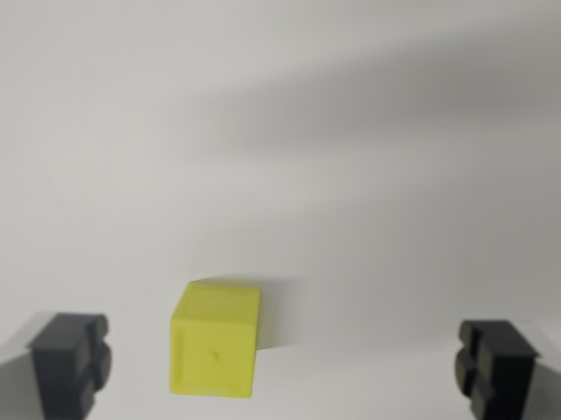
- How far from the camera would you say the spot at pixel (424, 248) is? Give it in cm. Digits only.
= 31.7
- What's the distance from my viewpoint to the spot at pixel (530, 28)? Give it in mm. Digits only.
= 280
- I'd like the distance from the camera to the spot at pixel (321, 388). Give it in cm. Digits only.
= 34.7
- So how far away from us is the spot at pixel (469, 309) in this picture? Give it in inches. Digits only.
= 12.9
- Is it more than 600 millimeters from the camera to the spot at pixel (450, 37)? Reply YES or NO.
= NO
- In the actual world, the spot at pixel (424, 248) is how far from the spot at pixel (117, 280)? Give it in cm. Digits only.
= 22.3
